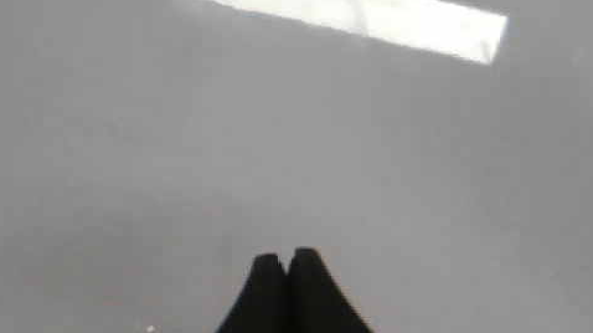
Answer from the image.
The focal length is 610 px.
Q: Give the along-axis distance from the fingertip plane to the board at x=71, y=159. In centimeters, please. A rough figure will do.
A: 8
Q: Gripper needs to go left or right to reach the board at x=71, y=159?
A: left
